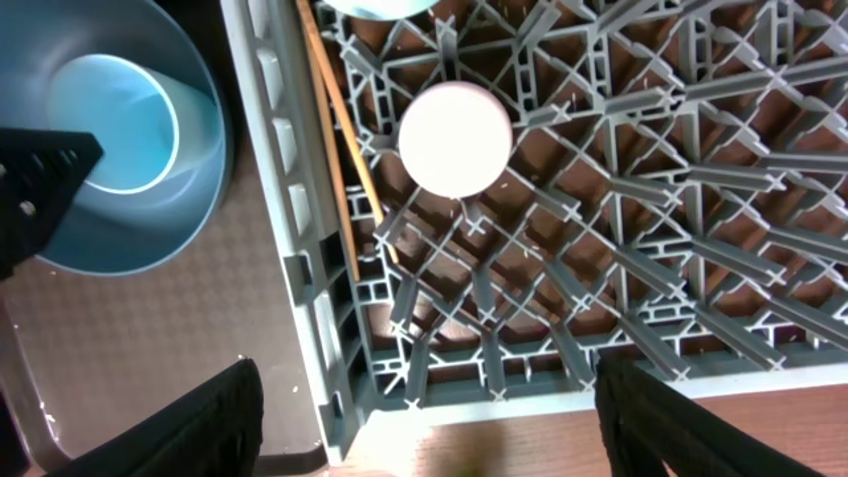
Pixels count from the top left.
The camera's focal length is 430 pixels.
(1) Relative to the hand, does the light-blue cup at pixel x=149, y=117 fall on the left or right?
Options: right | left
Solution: left
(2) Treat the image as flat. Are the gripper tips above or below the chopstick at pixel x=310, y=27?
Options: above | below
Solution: below
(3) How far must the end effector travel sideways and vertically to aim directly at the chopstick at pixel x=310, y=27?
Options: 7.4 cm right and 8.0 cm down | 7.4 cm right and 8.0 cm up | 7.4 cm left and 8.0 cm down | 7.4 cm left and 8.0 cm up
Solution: 7.4 cm left and 8.0 cm up
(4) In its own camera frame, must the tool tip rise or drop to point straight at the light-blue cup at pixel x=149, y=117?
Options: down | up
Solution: up
